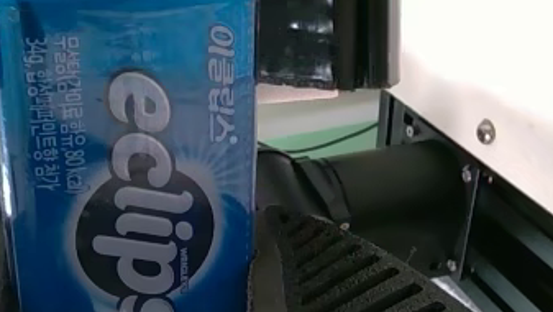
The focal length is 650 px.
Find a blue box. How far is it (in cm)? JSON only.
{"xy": [122, 86], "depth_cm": 9.0}
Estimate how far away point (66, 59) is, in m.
0.088
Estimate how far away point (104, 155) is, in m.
0.092
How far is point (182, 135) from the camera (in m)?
0.094
